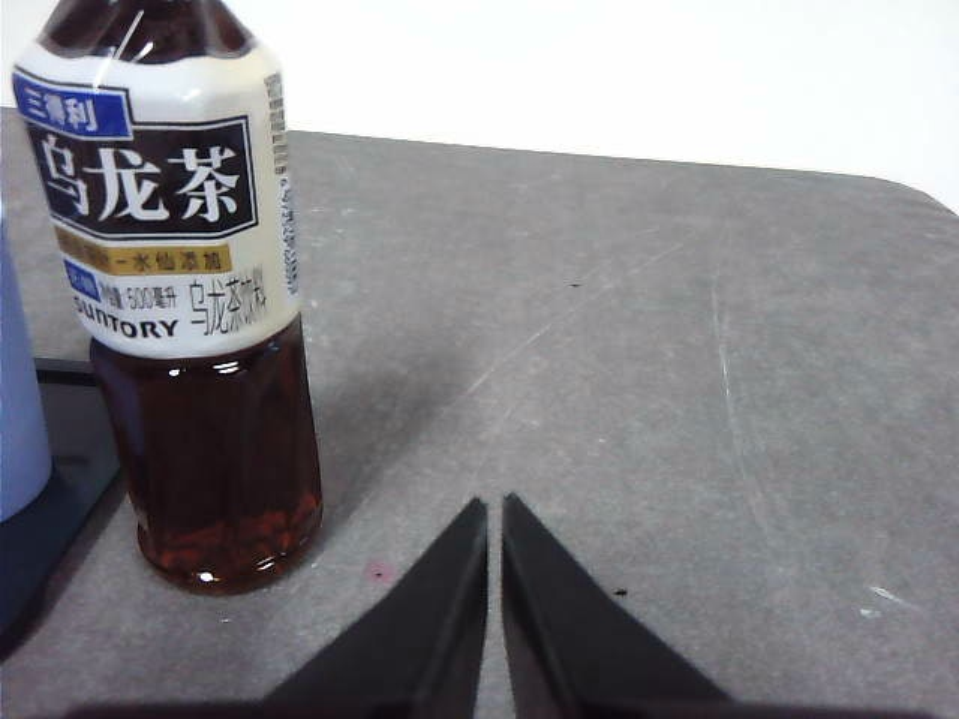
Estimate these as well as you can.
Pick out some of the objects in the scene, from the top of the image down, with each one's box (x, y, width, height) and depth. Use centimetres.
1. oolong tea bottle: [13, 0, 309, 592], 15.2 cm
2. light blue cup: [0, 205, 51, 316], 24.6 cm
3. black tray: [0, 360, 118, 293], 24.1 cm

